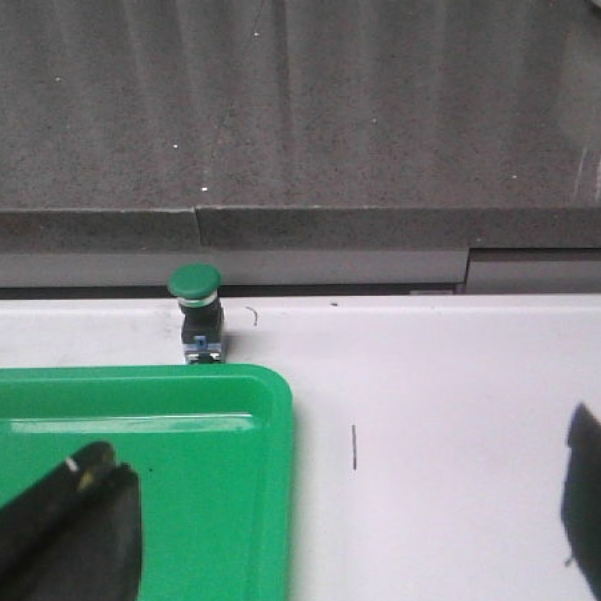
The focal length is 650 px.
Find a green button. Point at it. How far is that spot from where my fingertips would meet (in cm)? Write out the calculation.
Where the fingertips would meet: pixel (349, 484), depth ~ 11.7 cm
Green button: pixel (196, 280), depth ~ 47.9 cm
Ahead = object depth - fingertip depth = 47.9 - 11.7 = 36.2 cm
Right of the fingertips ~ -10.3 cm
Down from the fingertips ~ -4.9 cm
Straight-line distance = sqrt(ahead**2 + right**2 + down**2) = sqrt(36.2**2 + (-10.3)**2 + (-4.9)**2) = 38.0 cm
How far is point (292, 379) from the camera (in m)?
0.50
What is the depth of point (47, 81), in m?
0.72
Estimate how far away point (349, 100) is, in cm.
68.6
